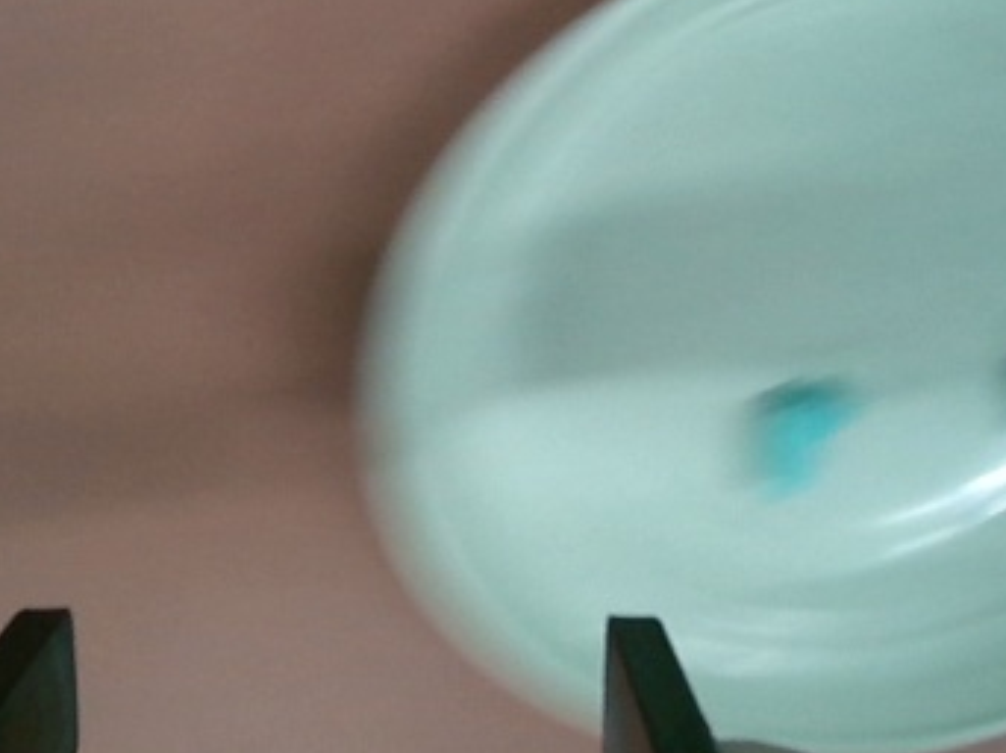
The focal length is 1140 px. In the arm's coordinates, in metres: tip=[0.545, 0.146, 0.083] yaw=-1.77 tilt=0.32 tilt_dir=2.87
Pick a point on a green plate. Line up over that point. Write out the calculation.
Green plate: at (651, 301)
Spot straight below the gripper: (376, 343)
Error right in the image ≈ 0.058 m
Error up in the image ≈ 0.013 m
Image right, in the arm's axes = (cos(yaw), sin(yaw)) = (cos(-1.77), sin(-1.77)) = (-0.198, -0.980)
Image up, in the arm's axes = (-sin(yaw), cos(yaw)) = (0.980, -0.198)
Move = error right * image right + error up * image up = 0.058 * (-0.198, -0.980) + 0.013 * (0.980, -0.198) = (0.001, -0.059) m
New position = tip + move = (0.545, 0.146) + (0.001, -0.059) = (0.546, 0.087) m
Length of the move = sqrt(0.001^2 + (-0.059)^2) = 0.059 m
Lined up already (within 0.02 m)? 0.059 >= 0.02, so no
